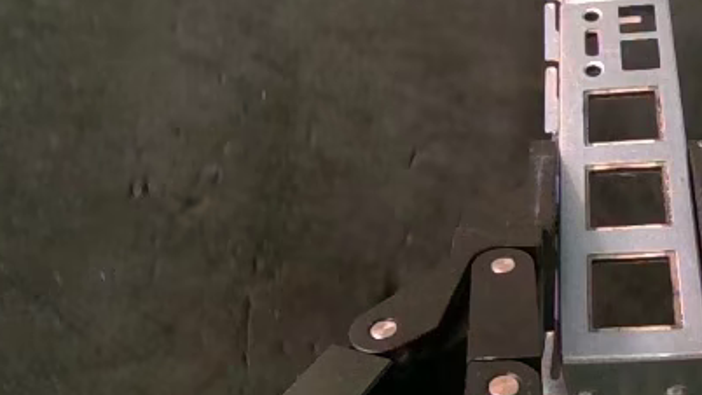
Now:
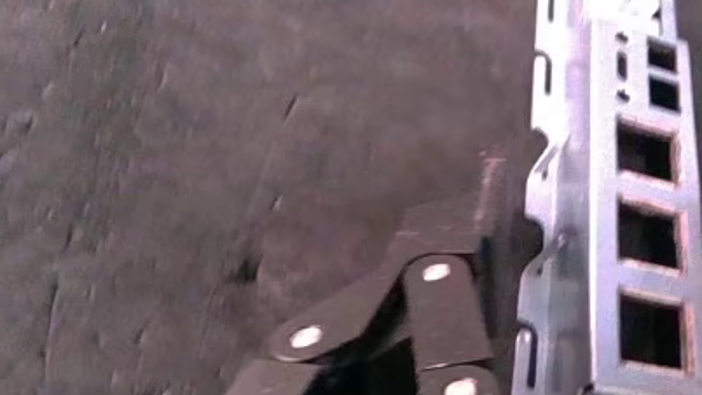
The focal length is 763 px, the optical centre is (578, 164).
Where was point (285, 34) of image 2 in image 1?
[402, 99]
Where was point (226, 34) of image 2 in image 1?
[356, 100]
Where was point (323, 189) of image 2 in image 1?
[440, 229]
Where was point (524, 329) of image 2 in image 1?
hidden
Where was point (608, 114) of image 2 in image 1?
moved
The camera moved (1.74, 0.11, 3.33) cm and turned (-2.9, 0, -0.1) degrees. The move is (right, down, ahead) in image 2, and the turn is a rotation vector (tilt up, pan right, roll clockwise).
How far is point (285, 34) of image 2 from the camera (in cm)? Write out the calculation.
Match in image 1: (402, 99)
Lens distortion: small
With the camera's turn undone = (402, 99) rotated by (2.9, 0, 0.1) degrees = (401, 60)
Parallax in x = 401 - 285 = 116 px
Pixels from centre = 401 - 578 = -177 px
Depth = (focal length · move right - pixels from centre · move ahead) / parallax = (763 · 1.74 - (-177) · 3.33) / 116 = (1327.62 - (-589.41)) / 116 = 1917.03 / 116 = 16.5 cm
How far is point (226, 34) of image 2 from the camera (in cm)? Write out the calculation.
Match in image 1: (356, 100)
Lens distortion: small
With the camera's turn undone = (356, 100) rotated by (2.9, 0, 0.1) degrees = (355, 61)
Parallax in x = 355 - 226 = 129 px
Pixels from centre = 355 - 578 = -223 px
Depth = (focal length · move right - pixels from centre · move ahead) / parallax = (763 · 1.74 - (-223) · 3.33) / 129 = (1327.62 - (-742.59)) / 129 = 2070.21 / 129 = 16.0 cm
